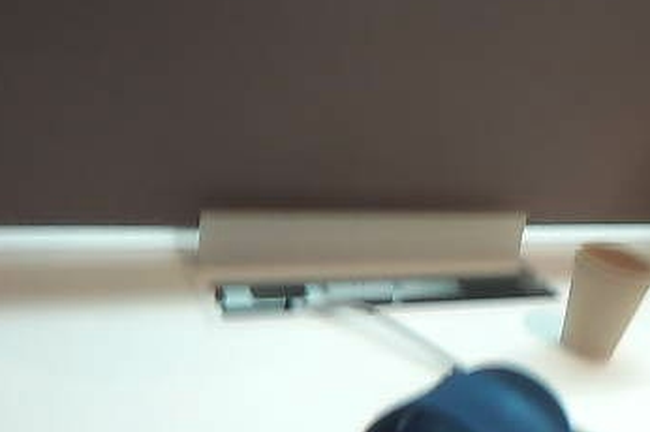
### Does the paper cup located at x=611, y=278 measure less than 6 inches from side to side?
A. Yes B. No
A.

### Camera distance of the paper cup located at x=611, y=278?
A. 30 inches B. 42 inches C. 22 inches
A.

